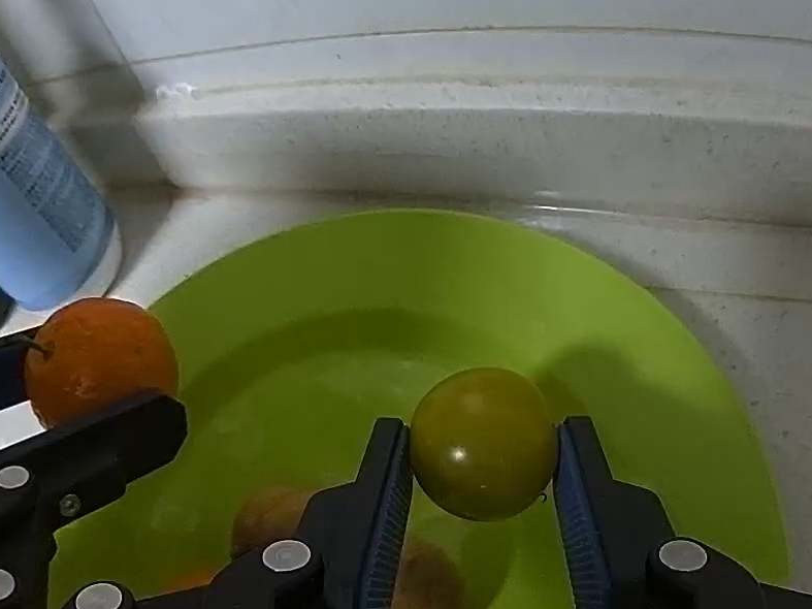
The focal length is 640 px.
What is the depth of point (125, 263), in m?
0.25
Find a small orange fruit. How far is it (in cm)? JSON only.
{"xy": [97, 353], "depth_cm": 12.8}
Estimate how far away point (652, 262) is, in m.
0.20
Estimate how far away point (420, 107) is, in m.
0.20
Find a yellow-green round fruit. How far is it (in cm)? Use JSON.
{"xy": [481, 437], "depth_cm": 11.0}
